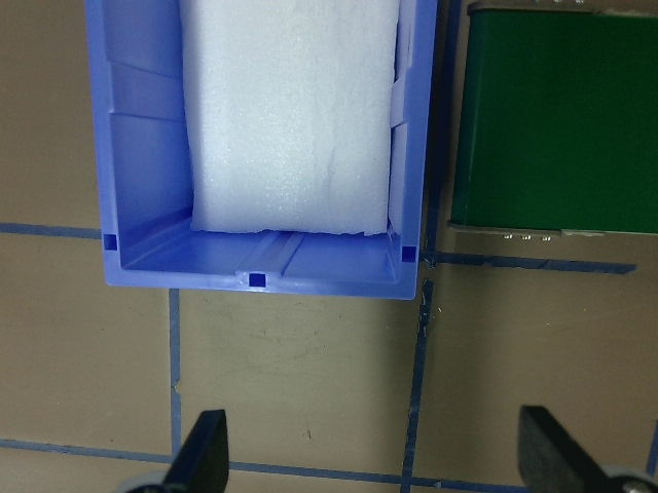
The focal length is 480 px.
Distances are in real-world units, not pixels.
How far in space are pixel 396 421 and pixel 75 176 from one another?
1.259 ft

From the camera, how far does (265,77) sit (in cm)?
37.4

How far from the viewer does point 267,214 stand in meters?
0.399

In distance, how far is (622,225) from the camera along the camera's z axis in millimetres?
345

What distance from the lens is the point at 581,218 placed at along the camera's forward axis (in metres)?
0.346

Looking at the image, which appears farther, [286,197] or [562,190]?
[286,197]

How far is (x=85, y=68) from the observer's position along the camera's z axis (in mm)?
413

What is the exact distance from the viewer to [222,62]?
373 mm

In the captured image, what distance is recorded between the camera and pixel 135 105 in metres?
0.313

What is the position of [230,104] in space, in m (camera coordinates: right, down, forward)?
(-0.080, -0.115, 0.379)

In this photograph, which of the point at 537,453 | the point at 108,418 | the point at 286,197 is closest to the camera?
the point at 537,453

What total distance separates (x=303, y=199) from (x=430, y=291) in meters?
0.147

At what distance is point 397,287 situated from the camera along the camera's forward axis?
29.6 centimetres

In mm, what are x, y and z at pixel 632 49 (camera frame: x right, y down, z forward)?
(203, -134, 321)

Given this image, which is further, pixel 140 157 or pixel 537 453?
pixel 140 157

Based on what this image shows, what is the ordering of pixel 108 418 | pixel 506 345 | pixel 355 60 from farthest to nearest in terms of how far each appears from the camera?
pixel 108 418, pixel 506 345, pixel 355 60

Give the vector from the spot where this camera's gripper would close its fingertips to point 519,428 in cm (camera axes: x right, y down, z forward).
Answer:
(4.5, -0.2, -1.5)

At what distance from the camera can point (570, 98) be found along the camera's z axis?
32.9cm

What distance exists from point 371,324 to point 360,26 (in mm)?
257

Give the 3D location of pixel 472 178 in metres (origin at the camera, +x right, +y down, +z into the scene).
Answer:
(0.102, -0.051, 0.344)

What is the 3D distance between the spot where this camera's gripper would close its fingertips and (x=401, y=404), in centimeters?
32.8

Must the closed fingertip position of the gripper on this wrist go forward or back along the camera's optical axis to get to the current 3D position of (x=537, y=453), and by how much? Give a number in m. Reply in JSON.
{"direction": "back", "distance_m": 0.028}

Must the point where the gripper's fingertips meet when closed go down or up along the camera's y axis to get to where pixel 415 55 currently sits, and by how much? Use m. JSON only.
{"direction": "up", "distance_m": 0.165}

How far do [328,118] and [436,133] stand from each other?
0.097 metres

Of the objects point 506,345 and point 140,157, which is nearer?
point 140,157

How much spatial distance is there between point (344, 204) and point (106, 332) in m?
0.272

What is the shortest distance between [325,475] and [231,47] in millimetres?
414
